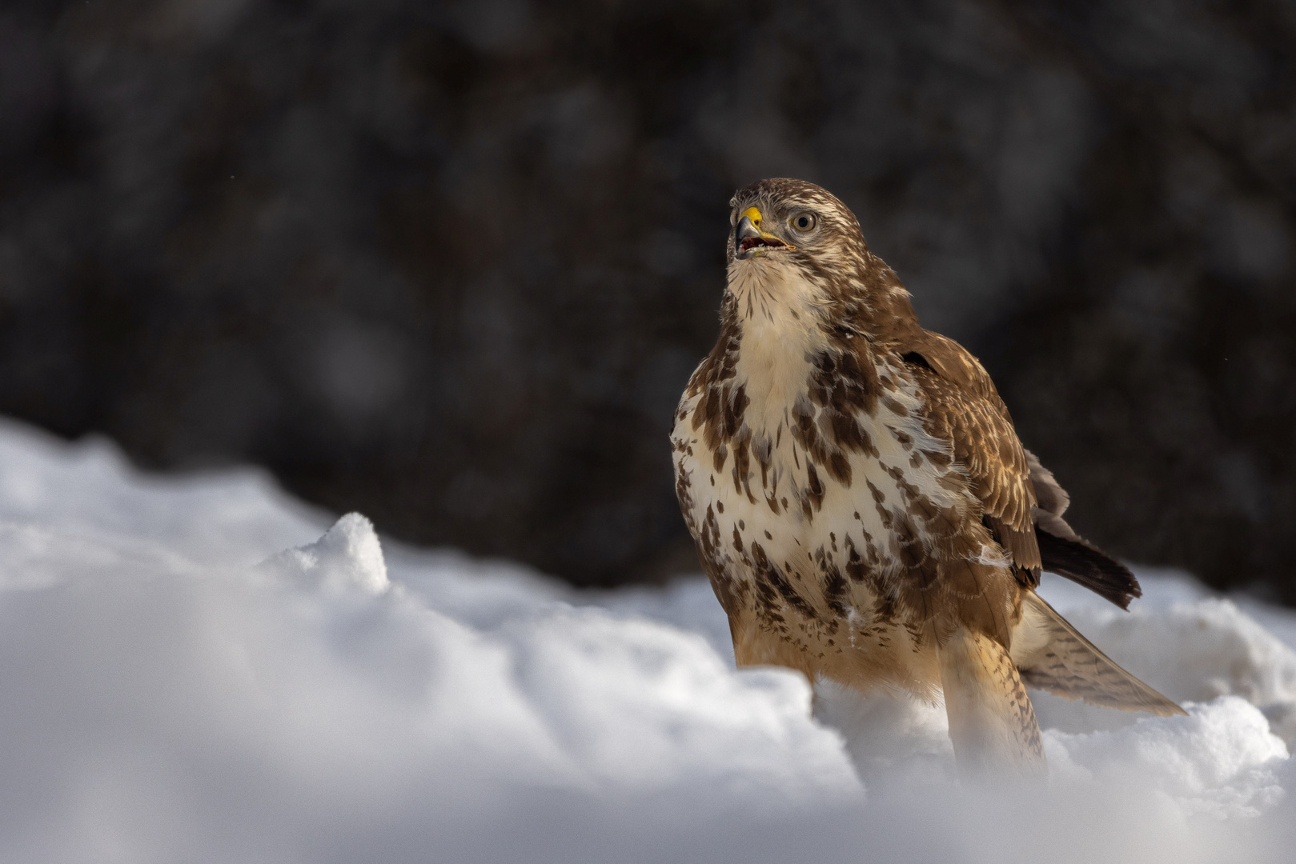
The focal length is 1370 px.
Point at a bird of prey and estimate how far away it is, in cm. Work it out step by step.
Pixel: (879, 495)
Opposite edges: (734, 200), (1040, 775)
Span in the image = sqrt((1040 - 734)^2 + (775 - 200)^2) = 651 px
True span: about 41.0 cm
Depth = focal length * true span / span in the image = 1370 * 41.0 / 651 = 86.3 cm
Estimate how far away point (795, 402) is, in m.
0.833
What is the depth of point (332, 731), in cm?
53.8
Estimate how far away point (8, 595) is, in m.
0.545
